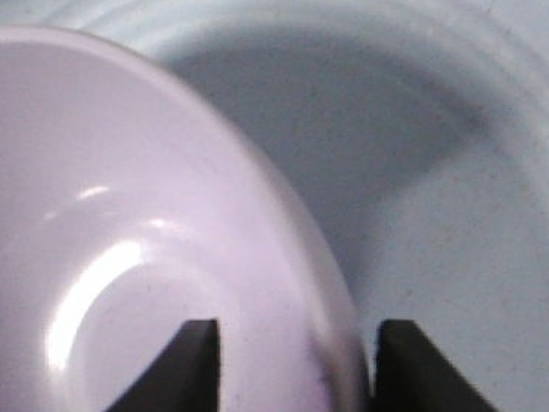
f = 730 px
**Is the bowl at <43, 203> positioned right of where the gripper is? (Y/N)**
N

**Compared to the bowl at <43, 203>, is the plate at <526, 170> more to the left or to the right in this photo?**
right

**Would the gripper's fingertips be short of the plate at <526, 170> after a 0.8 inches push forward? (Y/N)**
Y

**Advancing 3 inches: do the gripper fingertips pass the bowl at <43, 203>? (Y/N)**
Y

